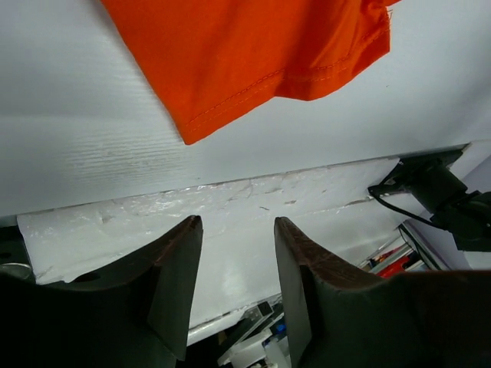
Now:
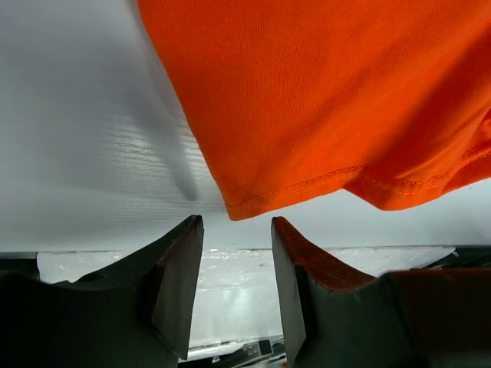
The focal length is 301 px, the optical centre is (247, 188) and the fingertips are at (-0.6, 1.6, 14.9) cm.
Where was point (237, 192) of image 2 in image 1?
[183, 111]
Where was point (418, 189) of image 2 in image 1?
[330, 73]
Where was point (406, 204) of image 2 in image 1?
[326, 90]
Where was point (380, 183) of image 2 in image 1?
[300, 77]
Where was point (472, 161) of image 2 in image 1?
[369, 44]
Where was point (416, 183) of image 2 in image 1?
[327, 67]
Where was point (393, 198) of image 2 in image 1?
[314, 87]
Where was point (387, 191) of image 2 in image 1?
[307, 82]
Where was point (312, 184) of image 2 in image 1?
[247, 93]
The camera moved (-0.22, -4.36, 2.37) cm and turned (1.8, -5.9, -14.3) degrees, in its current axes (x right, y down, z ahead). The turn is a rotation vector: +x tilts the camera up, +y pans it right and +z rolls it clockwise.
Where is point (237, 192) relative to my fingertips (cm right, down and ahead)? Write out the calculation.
Same point in image 1: (183, 111)
Lens distortion: small
Corrected for the turn = (183, 111) rotated by (-1.8, 5.9, 14.3) degrees = (234, 113)
Shift in y = 113 − 192 = -79 px
Pixels from centre = 113 − 188 = -75 px
Depth = (focal length × move down − pixels from centre × move ahead) / shift = (301 × (-4.36) − (-75) × 2.37) / (-79) = (-1312.36 − (-177.75)) / (-79) = -1134.61 / (-79) = 14.4 cm
Right of the camera = (x − centre x) × depth / focal length = (237 − 247) × 14.4 / 301 = -0.5 cm
Down from the camera = (y − centre y) × depth / focal length = (192 − 188) × 14.4 / 301 = 0.2 cm
Offset = (right, down, depth) − fingertips = (-0.5, 0.2, 14.4) − (-0.6, 1.6, 14.9) = (0.1, -1.4, -0.5) cm
If I closed now, would that point be between the fingertips? maybe
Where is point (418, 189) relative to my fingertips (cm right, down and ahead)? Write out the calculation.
Same point in image 1: (330, 73)
Lens distortion: small
Corrected for the turn = (330, 73) rotated by (-1.8, 5.9, 14.3) degrees = (389, 108)
Shift in y = 108 − 189 = -81 px
Pixels from centre = 108 − 188 = -80 px
Depth = (focal length × move down − pixels from centre × move ahead) / shift = (301 × (-4.36) − (-80) × 2.37) / (-81) = (-1312.36 − (-189.6)) / (-81) = -1122.76 / (-81) = 13.9 cm
Right of the camera = (x − centre x) × depth / focal length = (418 − 247) × 13.9 / 301 = 7.9 cm
Down from the camera = (y − centre y) × depth / focal length = (189 − 188) × 13.9 / 301 = 0.0 cm
Offset = (right, down, depth) − fingertips = (7.9, 0.0, 13.9) − (-0.6, 1.6, 14.9) = (8.5, -1.6, -1.0) cm
If I closed now, would that point be between the fingertips? no
